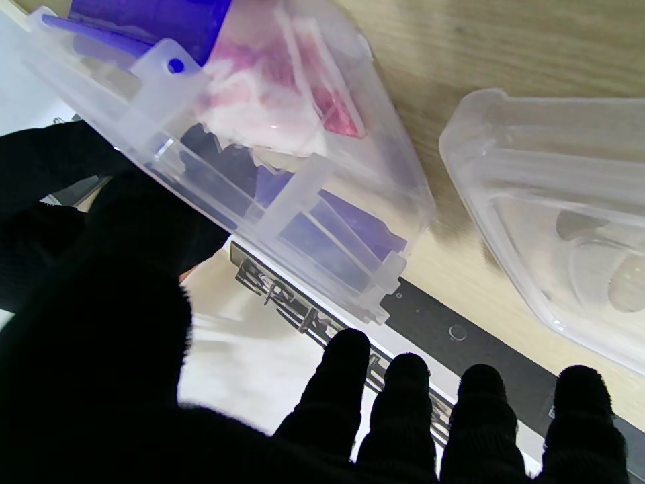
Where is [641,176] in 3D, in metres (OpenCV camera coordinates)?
(0.068, -0.014, 0.072)

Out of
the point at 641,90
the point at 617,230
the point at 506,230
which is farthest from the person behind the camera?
the point at 506,230

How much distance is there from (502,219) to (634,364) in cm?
9.5

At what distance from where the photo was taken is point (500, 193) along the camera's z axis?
114mm

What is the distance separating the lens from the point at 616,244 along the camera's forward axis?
9.4cm

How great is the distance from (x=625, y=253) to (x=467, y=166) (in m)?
0.05

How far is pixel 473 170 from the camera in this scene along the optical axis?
0.11m

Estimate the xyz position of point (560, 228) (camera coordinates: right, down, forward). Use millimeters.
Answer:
(73, -4, 106)

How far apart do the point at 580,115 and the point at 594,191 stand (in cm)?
2.4

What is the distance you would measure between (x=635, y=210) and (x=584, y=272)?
0.137 ft

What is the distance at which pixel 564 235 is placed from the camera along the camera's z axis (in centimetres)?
10.8

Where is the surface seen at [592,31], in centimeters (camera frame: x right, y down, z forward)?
(4.6, -3.6, 5.9)

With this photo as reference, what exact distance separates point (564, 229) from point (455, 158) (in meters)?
0.04

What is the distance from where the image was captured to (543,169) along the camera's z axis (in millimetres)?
92

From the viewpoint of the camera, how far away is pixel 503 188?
0.363ft

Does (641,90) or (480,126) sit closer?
(641,90)

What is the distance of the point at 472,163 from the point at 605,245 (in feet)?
0.15

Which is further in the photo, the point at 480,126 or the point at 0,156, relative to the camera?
the point at 0,156

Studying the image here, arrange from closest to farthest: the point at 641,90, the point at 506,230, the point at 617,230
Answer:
the point at 641,90, the point at 617,230, the point at 506,230

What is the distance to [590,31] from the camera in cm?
5.9

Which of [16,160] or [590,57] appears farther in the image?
[16,160]

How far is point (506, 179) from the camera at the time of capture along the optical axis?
10.5 cm

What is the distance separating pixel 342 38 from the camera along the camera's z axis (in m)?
0.11
